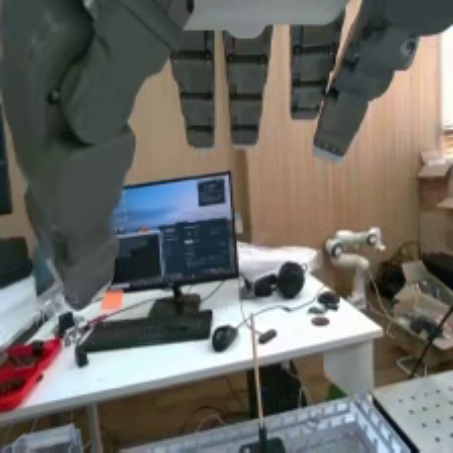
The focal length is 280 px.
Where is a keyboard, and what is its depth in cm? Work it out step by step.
Pixel: (110, 336)
Edges: (88, 338), (211, 324)
Span in the image = √((211 - 88)² + (338 - 324)²) = 124 px
Real span ≈ 43.2 cm
Distance from the camera = focal length · real span / span in the image = 280 · 43.2 / 124 = 97.5 cm
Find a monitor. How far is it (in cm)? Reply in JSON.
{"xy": [174, 233], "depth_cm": 111.9}
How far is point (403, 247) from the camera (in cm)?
292.8
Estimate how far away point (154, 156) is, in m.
2.741
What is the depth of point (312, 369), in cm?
195.0
